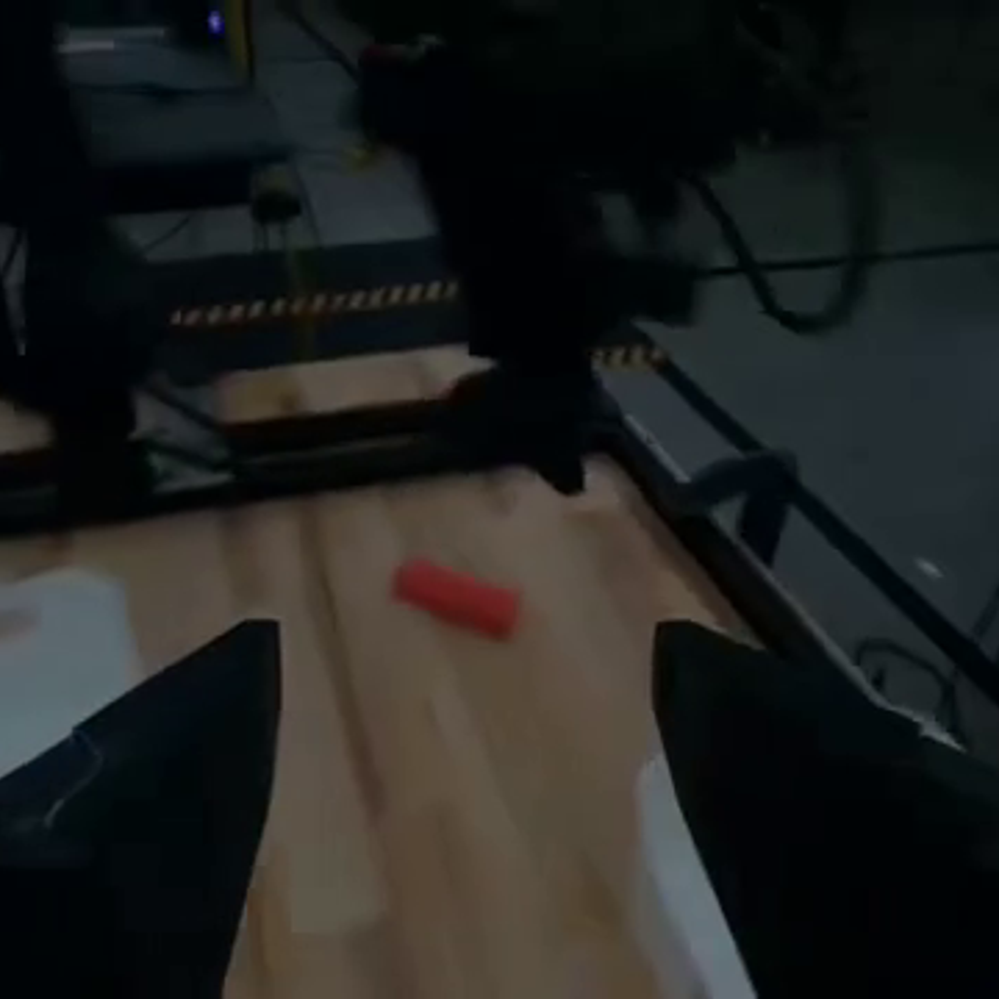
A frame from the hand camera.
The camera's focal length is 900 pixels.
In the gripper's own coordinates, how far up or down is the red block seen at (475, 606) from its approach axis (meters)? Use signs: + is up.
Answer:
-0.187
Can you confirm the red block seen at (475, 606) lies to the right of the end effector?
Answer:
yes
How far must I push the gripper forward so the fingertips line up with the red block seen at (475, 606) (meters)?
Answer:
0.380
